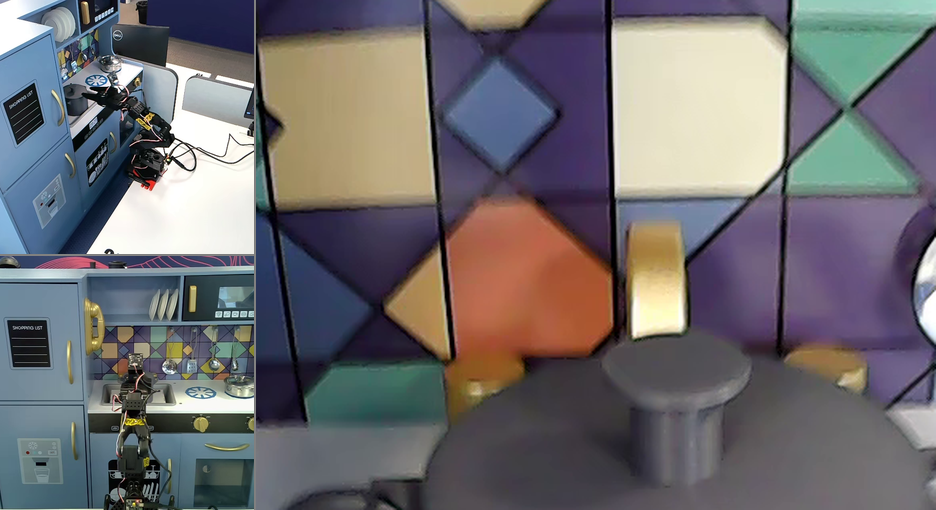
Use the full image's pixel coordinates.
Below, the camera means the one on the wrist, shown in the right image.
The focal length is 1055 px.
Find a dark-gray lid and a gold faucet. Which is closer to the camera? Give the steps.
Dark-gray lid: pixel (552, 507), depth ≈ 18.5 cm
Gold faucet: pixel (656, 279), depth ≈ 27.6 cm
Comparison: 18.5 < 27.6
Closer: dark-gray lid
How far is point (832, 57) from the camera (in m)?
0.320
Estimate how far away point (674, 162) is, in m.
0.331
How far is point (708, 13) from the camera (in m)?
0.311
